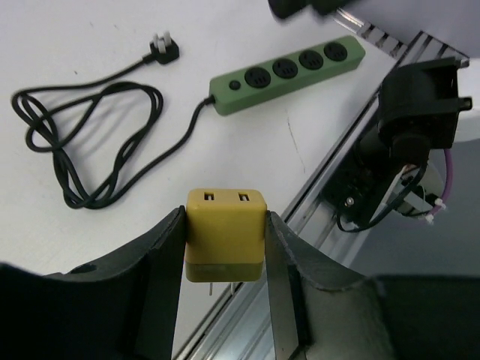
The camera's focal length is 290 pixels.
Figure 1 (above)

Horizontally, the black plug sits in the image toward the left.
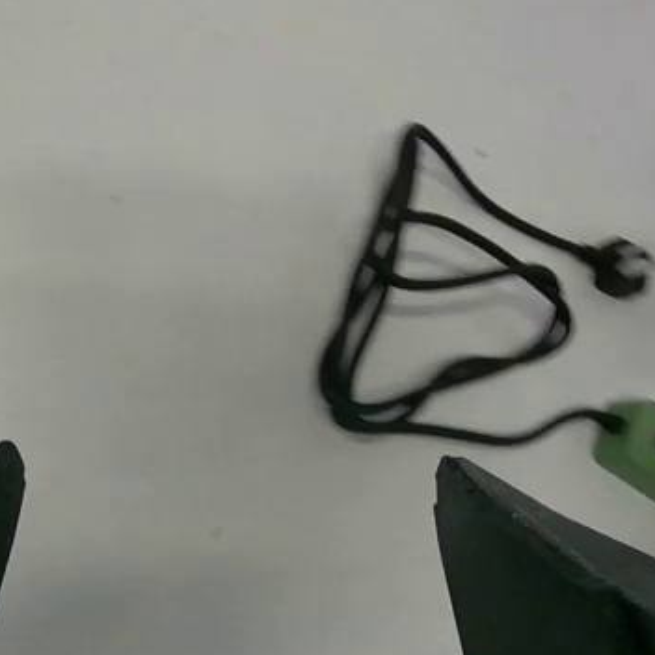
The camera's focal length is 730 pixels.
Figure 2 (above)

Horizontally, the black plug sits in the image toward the right.
